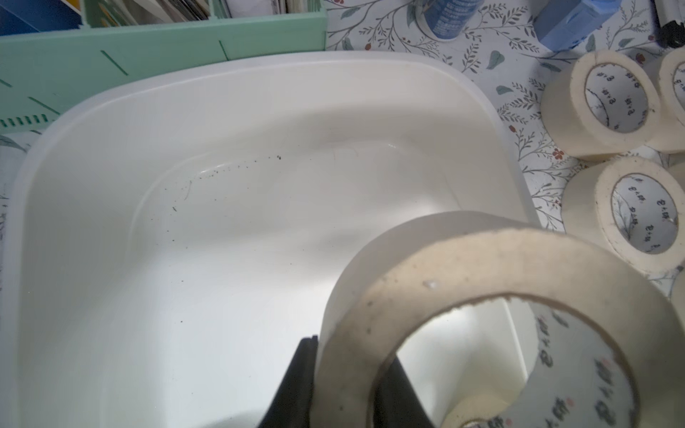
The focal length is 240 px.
Question: What's the length of the vector from the point at (178, 49) to the point at (153, 375) in inches?
Answer: 9.9

Question: Give me the depth of the point at (178, 49). [inches]
Answer: 7.2

Question: How much distance separates the camera from the point at (364, 39) in inches?
Answer: 11.2

Question: What is the Euclidean distance between the point at (499, 103) and the point at (90, 122) in inches?
Answer: 15.3

